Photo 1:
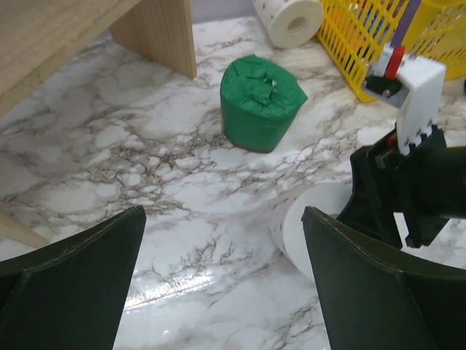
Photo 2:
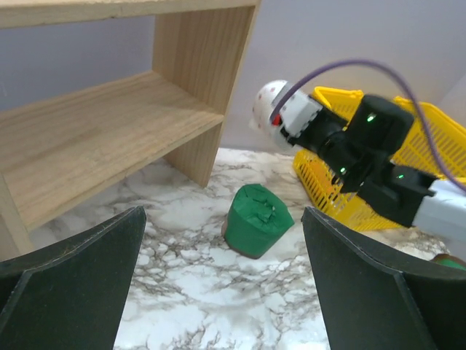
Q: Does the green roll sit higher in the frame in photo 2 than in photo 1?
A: no
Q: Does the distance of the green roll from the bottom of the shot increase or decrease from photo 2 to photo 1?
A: increase
